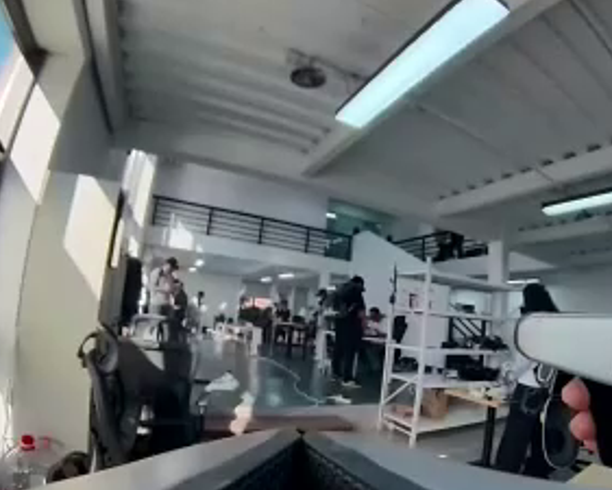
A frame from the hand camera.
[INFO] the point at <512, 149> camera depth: 2.52 m
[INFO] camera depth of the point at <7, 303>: 1.23 m
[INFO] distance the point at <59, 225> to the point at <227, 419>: 2.09 m
